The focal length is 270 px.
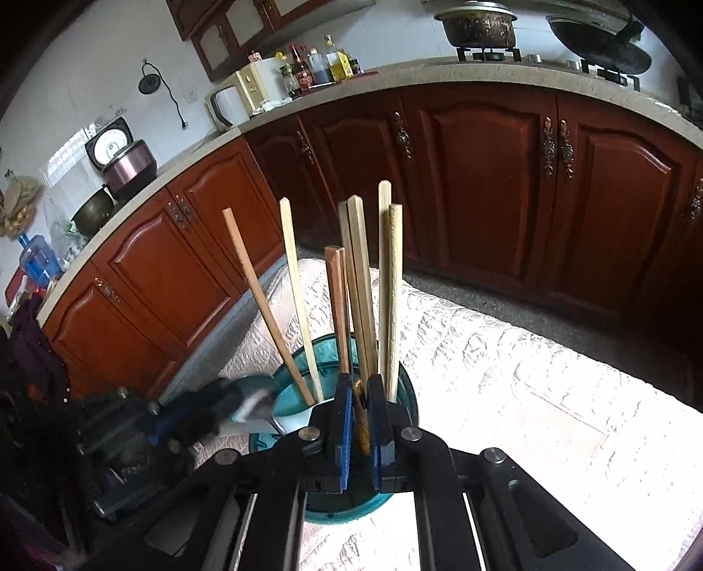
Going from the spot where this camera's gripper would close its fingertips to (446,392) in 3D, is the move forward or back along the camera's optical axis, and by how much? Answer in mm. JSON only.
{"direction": "forward", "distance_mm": 116}

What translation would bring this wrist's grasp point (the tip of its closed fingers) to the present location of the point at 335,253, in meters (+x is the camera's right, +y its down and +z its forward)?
(-0.011, -0.064, 0.000)

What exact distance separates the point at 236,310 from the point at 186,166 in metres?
0.734

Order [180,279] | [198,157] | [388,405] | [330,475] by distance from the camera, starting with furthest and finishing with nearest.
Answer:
[180,279], [198,157], [388,405], [330,475]

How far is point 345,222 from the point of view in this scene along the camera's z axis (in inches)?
5.04

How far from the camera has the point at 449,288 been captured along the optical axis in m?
1.012

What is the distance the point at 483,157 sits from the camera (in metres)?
0.549

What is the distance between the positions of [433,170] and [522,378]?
25.84 inches

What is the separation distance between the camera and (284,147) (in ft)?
2.960

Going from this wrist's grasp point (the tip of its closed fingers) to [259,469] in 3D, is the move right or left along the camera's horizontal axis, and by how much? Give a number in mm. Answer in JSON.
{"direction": "left", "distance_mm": 30}

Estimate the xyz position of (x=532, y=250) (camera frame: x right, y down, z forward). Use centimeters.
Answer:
(51.8, -17.3, 65.4)

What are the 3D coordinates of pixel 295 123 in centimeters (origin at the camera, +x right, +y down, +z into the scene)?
(-21.3, -65.7, 77.4)

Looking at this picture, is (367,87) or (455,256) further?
(455,256)

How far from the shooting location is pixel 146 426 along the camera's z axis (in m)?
0.100

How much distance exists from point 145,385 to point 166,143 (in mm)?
1304

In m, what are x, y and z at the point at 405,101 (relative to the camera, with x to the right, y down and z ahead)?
(0.129, -0.537, 0.538)

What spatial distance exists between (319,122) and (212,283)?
825 mm

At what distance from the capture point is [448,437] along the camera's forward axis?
0.746ft

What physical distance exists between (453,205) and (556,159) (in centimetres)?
35.0

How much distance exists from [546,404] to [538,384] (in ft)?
0.069

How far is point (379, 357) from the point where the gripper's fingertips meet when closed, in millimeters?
22

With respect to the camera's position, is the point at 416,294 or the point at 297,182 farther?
the point at 297,182

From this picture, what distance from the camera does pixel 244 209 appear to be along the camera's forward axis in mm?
1110

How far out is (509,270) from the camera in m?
0.769

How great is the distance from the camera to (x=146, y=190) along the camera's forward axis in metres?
0.714

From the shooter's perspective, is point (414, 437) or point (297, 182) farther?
point (297, 182)

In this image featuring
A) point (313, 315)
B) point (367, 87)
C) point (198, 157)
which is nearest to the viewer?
point (313, 315)
